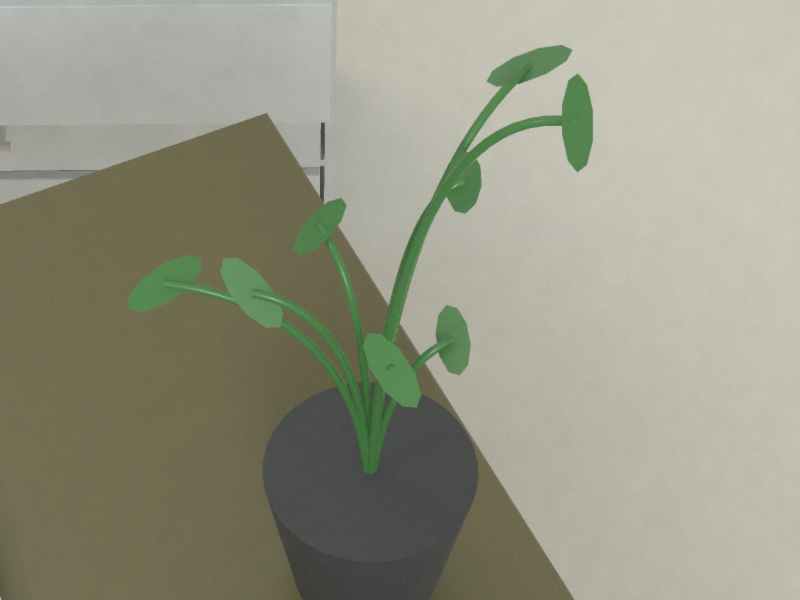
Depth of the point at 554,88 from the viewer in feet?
About 8.7 feet.
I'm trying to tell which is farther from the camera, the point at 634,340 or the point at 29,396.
The point at 634,340.
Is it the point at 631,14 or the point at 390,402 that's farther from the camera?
The point at 631,14.
